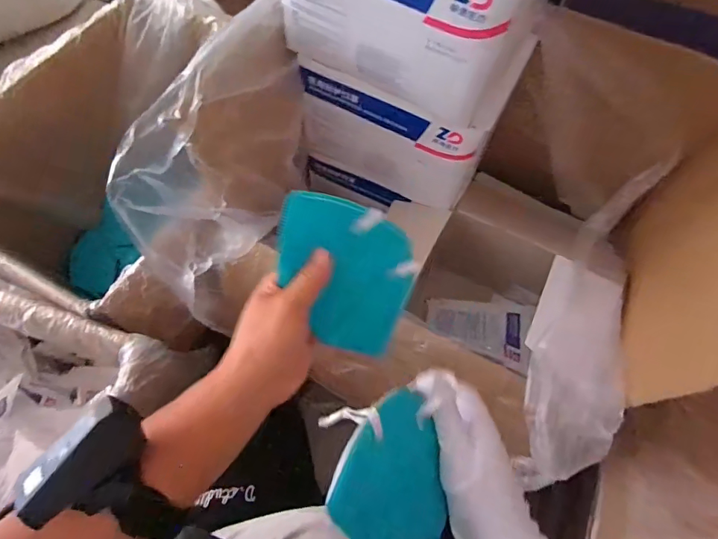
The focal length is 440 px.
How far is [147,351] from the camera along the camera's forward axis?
0.558 m

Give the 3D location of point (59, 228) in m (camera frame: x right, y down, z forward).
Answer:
(-0.624, -0.086, 0.889)

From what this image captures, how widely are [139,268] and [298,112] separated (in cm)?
30.4

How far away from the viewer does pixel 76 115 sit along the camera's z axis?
83.1 centimetres

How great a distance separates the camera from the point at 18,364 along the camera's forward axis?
2.321ft

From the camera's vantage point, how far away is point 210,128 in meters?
0.499

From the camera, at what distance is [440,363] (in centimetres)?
57.0

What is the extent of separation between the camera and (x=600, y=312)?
0.602 m

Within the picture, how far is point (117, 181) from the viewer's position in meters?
0.450

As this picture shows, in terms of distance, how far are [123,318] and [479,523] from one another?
49.4 centimetres

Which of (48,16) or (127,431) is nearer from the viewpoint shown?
(127,431)

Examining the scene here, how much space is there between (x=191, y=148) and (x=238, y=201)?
0.120 metres

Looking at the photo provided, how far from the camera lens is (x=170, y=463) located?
0.872 feet

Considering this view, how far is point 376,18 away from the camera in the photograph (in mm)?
461

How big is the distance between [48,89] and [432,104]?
0.714 metres

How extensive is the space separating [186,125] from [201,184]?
9.3 cm

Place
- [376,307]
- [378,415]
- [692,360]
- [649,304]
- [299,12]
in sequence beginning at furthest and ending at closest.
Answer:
[649,304] > [299,12] > [692,360] > [376,307] > [378,415]

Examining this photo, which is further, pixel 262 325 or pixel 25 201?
pixel 25 201

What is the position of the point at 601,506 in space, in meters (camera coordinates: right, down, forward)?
(0.328, 0.322, 0.616)

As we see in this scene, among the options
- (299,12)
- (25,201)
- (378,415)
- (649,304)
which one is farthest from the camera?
(25,201)

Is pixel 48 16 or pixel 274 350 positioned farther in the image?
pixel 48 16

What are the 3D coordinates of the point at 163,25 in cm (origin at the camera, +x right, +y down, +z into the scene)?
(-39.0, -48.6, 86.1)

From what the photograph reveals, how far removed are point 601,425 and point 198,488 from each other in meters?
0.448
